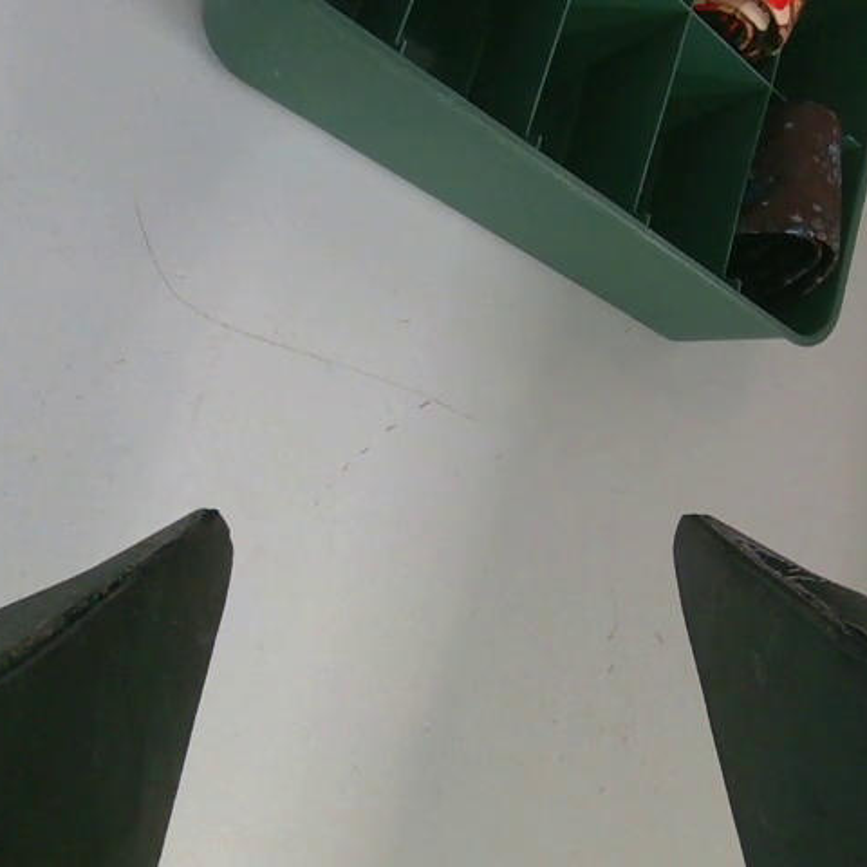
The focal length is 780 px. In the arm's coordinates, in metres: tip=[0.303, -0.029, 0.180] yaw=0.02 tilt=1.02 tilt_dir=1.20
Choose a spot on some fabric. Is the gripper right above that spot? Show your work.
Fabric: at (784, 261)
Going straight down, the gripper lands at: (211, 490)
Gap right in the picture ≈ 0.251 m
Gap up in the picture ≈ 0.105 m
Picture right, in the arm's axes = (cos(yaw), sin(yaw)) = (cos(0.02), sin(0.02)) = (1.000, 0.020)
Picture up, in the arm's axes = (-sin(yaw), cos(yaw)) = (-0.020, 1.000)
Move = gap right × picture right + gap up × picture up = 0.251 × (1.000, 0.020) + 0.105 × (-0.020, 1.000) = (0.249, 0.110) m
Goal = tip + move = (0.303, -0.029) + (0.249, 0.110) = (0.552, 0.081) m
Length of the move = √(0.249² + 0.110²) = 0.272 m
Lined up (within 0.02 m)? 0.272 ≥ 0.02, so no
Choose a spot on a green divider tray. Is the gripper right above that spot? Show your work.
Green divider tray: at (566, 112)
Going straight down, the gripper lands at: (211, 490)
Gap right in the picture ≈ 0.169 m
Gap up in the picture ≈ 0.181 m
Picture right, in the arm's axes = (cos(yaw), sin(yaw)) = (cos(0.02), sin(0.02)) = (1.000, 0.020)
Picture up, in the arm's axes = (-sin(yaw), cos(yaw)) = (-0.020, 1.000)
Move = gap right × picture right + gap up × picture up = 0.169 × (1.000, 0.020) + 0.181 × (-0.020, 1.000) = (0.165, 0.184) m
Goal = tip + move = (0.303, -0.029) + (0.165, 0.184) = (0.468, 0.155) m
Length of the move = √(0.165² + 0.184²) = 0.247 m
Lined up (within 0.02 m)? 0.247 ≥ 0.02, so no
